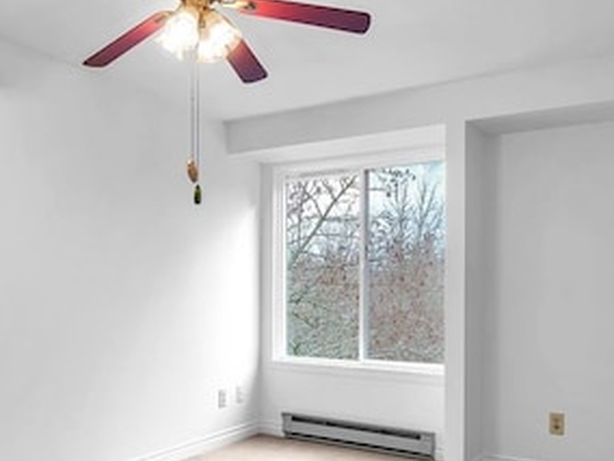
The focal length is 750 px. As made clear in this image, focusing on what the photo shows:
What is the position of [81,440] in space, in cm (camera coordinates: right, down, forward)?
(-117, 107, 392)

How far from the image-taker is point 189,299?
186 inches

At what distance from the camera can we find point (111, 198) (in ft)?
13.5

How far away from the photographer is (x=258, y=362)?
5.44 m

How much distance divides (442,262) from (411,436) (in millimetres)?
1078

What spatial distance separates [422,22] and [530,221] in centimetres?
158

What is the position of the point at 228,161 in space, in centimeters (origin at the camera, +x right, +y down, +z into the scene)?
(-55, -48, 514)

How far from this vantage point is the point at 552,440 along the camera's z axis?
4.29 meters

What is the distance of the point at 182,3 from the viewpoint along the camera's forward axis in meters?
2.45

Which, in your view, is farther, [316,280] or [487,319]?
[316,280]

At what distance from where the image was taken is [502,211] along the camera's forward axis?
4440mm

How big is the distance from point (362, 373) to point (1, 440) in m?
2.33

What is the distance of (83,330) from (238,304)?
146 cm

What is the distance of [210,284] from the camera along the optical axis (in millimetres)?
4917

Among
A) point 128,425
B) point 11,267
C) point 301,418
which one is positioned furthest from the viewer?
point 301,418

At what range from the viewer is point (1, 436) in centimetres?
350

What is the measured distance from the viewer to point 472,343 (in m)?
4.24

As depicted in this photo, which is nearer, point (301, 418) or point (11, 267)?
point (11, 267)

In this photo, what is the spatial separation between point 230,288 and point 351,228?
93cm

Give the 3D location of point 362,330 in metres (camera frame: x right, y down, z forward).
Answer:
(0.36, 0.66, 5.13)

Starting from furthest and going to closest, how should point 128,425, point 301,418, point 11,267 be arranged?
1. point 301,418
2. point 128,425
3. point 11,267

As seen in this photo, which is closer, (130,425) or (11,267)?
(11,267)

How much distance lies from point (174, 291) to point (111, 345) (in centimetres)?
60
